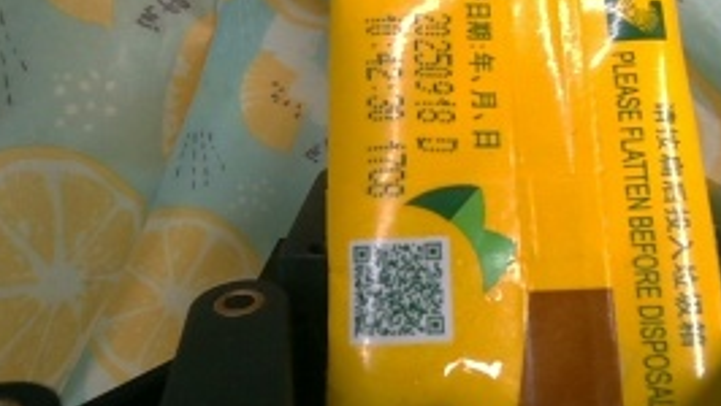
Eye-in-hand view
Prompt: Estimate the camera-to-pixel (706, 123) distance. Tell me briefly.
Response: Approximately 103 millimetres.

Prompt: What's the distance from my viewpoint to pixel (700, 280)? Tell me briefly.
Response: Close to 65 millimetres.

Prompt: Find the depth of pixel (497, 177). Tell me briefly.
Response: Pixel (497, 177) sits about 70 millimetres away.

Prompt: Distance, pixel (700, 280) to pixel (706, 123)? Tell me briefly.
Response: 51 millimetres

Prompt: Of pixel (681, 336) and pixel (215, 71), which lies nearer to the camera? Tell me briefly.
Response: pixel (681, 336)

